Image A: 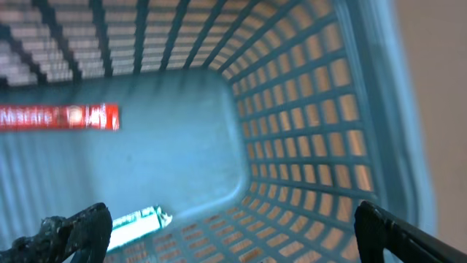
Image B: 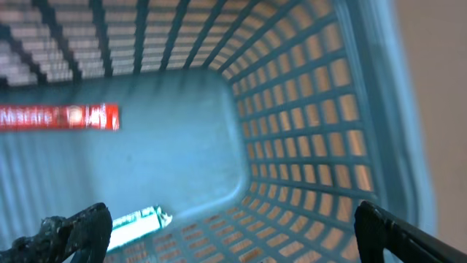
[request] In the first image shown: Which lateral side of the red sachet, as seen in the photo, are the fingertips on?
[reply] right
